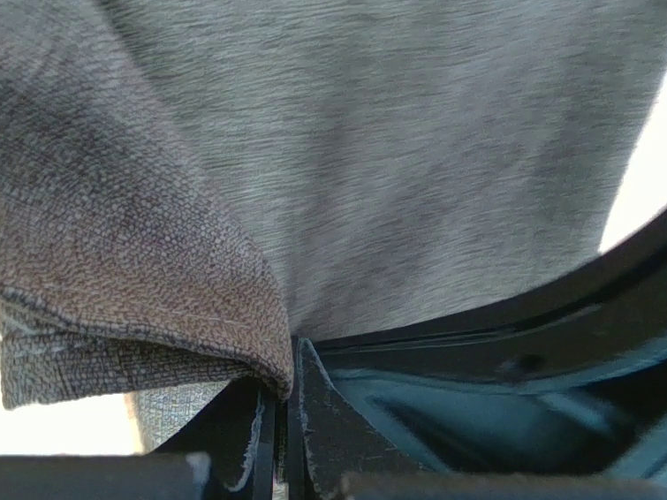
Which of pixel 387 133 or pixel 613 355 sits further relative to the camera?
pixel 387 133

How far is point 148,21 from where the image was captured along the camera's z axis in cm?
11.3

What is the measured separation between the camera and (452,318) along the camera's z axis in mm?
146

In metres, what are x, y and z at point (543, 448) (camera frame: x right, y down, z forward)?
(0.045, 0.043, 0.125)

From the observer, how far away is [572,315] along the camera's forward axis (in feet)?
0.410

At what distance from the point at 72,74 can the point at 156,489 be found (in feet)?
0.309

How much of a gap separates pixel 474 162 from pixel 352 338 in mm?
66

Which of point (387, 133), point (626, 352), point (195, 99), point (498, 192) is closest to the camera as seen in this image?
point (626, 352)

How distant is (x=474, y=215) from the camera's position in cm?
18.5

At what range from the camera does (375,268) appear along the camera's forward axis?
17.3 cm

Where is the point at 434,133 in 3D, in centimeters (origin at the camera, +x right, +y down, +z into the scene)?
(2.8, -3.2, 16.6)

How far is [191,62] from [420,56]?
0.061 m

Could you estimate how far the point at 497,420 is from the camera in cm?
12.8

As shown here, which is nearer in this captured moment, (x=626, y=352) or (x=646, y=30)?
(x=626, y=352)

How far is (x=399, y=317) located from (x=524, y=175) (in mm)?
60

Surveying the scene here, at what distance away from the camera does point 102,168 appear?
0.110 meters

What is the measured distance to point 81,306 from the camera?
0.337 ft

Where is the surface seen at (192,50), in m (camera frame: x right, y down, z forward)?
(-0.030, -0.042, 0.121)

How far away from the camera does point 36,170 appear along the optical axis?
10.4cm

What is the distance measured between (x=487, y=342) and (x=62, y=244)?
0.306 feet

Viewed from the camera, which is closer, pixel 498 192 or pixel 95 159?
pixel 95 159

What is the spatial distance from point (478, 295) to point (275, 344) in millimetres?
94

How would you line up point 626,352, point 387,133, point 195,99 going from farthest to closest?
point 387,133 → point 195,99 → point 626,352
